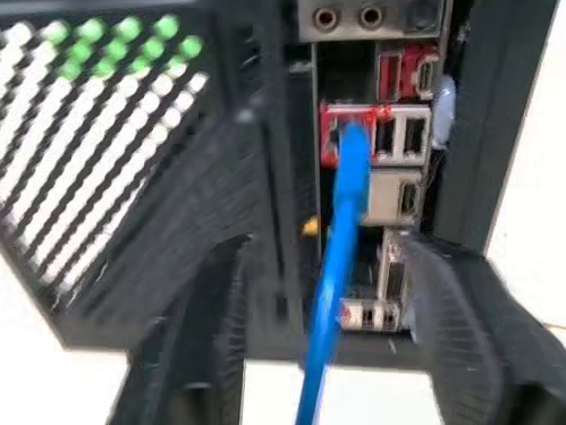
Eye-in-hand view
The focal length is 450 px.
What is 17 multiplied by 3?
51
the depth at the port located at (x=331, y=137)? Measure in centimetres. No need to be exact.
around 13 cm
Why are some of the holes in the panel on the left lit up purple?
The coloured holes in that panel look green, not purple.
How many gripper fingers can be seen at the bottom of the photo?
Two
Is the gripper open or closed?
Open
